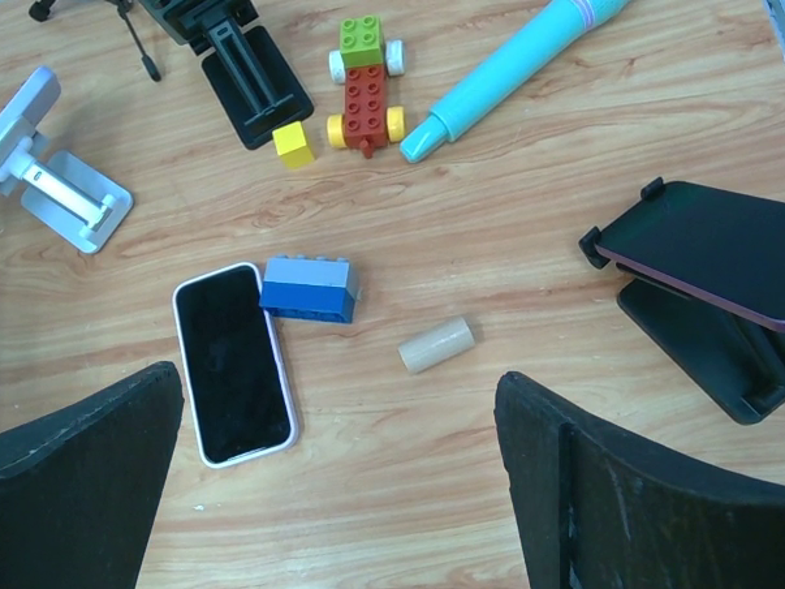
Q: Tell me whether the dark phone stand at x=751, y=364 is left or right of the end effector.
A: Right
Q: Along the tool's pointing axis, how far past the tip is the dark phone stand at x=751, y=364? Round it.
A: About 12 centimetres
